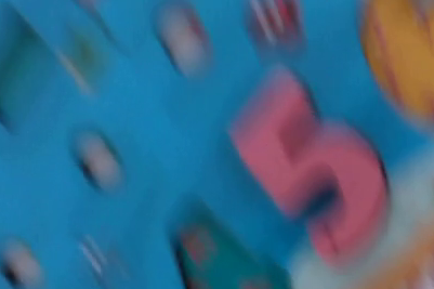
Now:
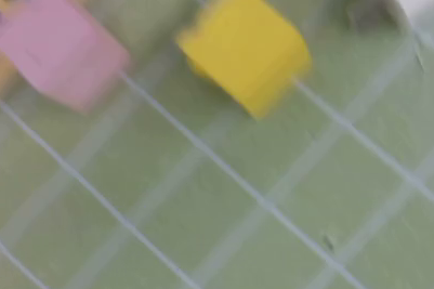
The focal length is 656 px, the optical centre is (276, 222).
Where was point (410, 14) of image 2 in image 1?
out of view
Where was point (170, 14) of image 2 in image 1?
out of view
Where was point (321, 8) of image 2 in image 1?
out of view
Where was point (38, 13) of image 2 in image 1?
out of view
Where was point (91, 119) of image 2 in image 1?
out of view
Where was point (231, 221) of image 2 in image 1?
out of view
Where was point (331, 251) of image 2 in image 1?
out of view
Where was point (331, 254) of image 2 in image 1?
out of view
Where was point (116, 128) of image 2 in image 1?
out of view
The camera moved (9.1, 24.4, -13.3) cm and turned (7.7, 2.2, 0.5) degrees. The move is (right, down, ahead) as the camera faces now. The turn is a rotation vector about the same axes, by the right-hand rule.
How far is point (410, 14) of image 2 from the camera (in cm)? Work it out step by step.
In image 1: out of view, so can't triangulate
Depth by eye ≈ 28.0 cm
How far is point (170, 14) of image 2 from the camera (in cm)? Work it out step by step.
In image 1: out of view, so can't triangulate
Depth by eye ≈ 31.6 cm
